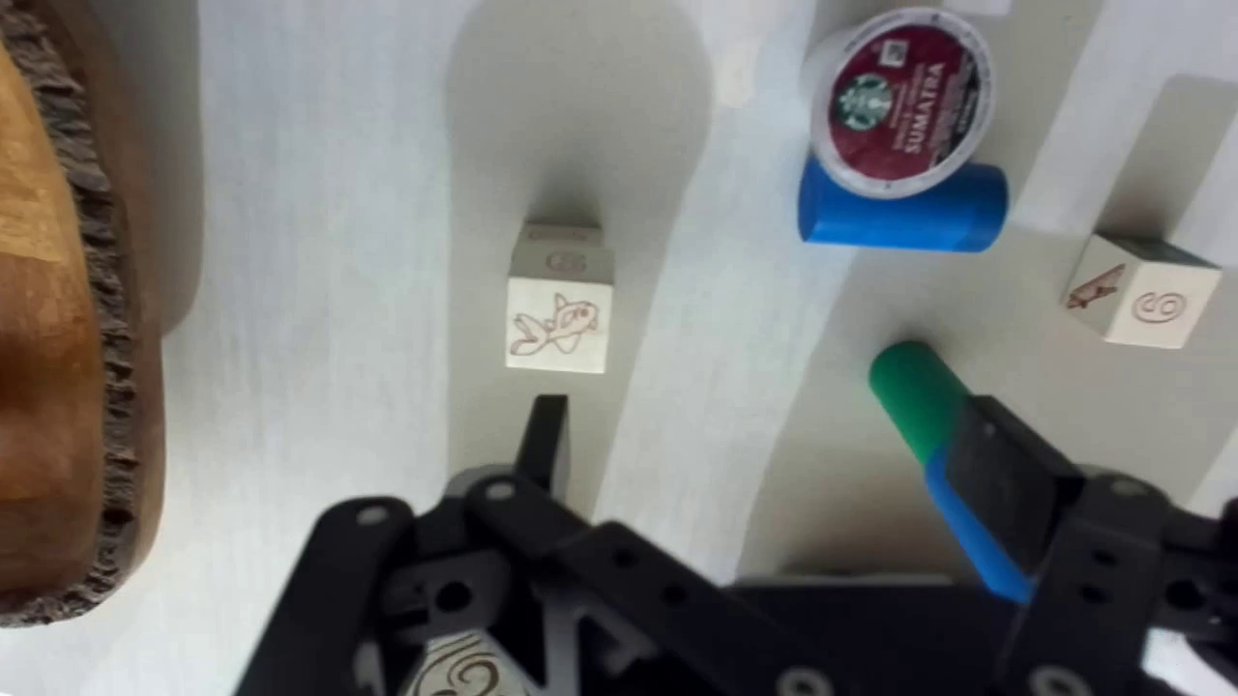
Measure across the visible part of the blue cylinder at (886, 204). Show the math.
Physical size: about 6.4 cm
Opposite edges: (798, 201), (1007, 209)
Size in the image = sqrt((1007 - 798)^2 + (209 - 201)^2) = 209 px
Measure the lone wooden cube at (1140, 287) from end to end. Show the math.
Physical size: about 4.1 cm
Opposite edges: (1113, 343), (1163, 241)
Size in the image = sqrt((1163 - 1113)^2 + (343 - 241)^2) = 114 px
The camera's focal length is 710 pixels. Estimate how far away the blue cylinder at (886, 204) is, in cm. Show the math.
Depth = focal length * physical size / size in the image = 710 * 6.4 / 209 = 21.7 cm
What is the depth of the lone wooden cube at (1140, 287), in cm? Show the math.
Depth = focal length * physical size / size in the image = 710 * 4.1 / 114 = 25.5 cm
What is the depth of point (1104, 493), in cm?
11.5
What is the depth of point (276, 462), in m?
0.298
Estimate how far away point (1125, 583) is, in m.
0.087
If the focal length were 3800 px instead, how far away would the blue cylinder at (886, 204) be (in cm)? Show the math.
Depth = focal length * physical size / size in the image = 3800 * 6.4 / 209 = 116.4 cm
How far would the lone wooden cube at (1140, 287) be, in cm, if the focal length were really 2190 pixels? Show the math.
Depth = focal length * physical size / size in the image = 2190 * 4.1 / 114 = 78.8 cm
